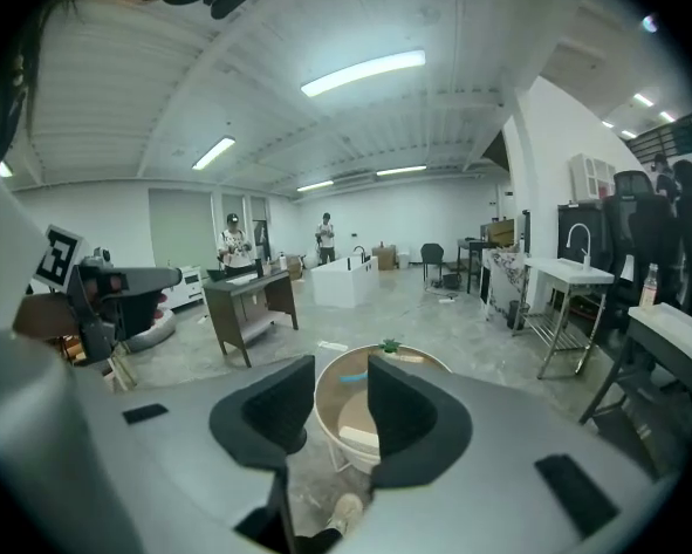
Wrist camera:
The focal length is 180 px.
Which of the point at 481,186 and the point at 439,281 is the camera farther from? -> The point at 481,186.
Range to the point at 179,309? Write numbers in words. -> Two hundred sixty-five centimetres.
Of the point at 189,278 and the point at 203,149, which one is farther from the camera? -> The point at 189,278.
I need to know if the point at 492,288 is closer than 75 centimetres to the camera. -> Nope.
